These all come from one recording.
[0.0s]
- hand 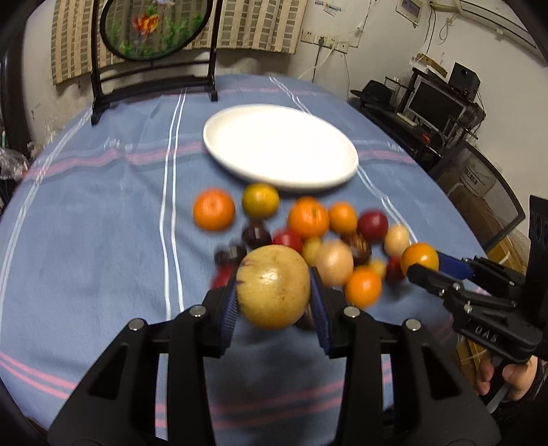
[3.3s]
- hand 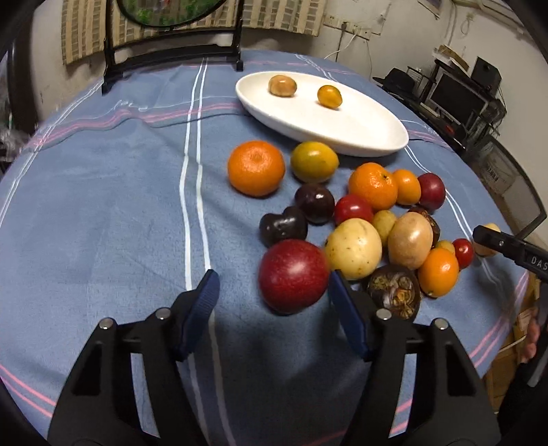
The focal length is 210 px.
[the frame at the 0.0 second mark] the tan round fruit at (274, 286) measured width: 1.5 inches
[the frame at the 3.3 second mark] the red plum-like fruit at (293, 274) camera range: 3.8 inches
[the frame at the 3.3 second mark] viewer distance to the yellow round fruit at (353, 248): 4.5 inches
